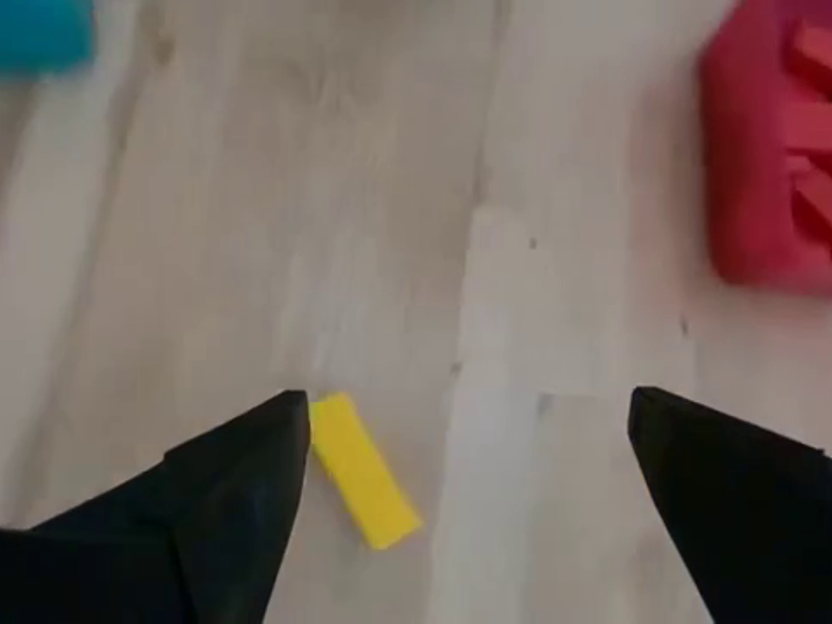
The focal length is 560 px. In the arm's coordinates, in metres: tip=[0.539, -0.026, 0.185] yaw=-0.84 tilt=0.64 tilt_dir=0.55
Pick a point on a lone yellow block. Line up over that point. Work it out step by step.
Lone yellow block: pixel (364, 472)
Where the gripper would land: (388, 447)
Offset right in the image ~ -0.014 m
Offset up in the image ~ -0.012 m
Image right, in the arm's axes = (cos(yaw), sin(yaw)) = (cos(-0.84), sin(-0.84)) = (0.667, -0.745)
Image up, in the arm's axes = (-sin(yaw), cos(yaw)) = (0.745, 0.667)
Move = offset right * image right + offset up * image up = -0.014 * (0.667, -0.745) + (-0.012) * (0.745, 0.667) = (-0.018, 0.002) m
New position = tip + move = (0.539, -0.026) + (-0.018, 0.002) = (0.521, -0.024) m
Length of the move = sqrt((-0.018)**2 + 0.002**2) = 0.018 m
Lined up already (within 0.02 m)? 0.018 < 0.02, so yes
